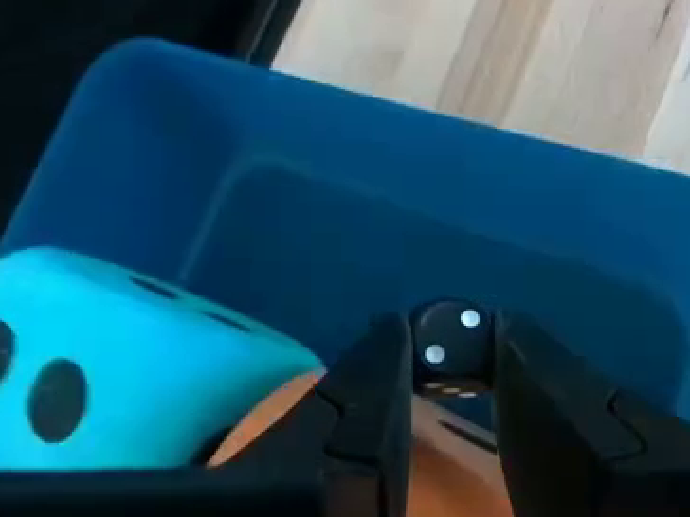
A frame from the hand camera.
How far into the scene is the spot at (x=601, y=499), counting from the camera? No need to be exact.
58 millimetres
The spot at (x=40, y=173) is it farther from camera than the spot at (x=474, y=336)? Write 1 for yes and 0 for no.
1
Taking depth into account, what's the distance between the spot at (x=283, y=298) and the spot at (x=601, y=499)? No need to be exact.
166 millimetres
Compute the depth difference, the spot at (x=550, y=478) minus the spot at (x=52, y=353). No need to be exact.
-68 millimetres
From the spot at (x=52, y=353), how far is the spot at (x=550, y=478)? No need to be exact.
110 millimetres
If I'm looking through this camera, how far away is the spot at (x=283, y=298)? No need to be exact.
217 millimetres
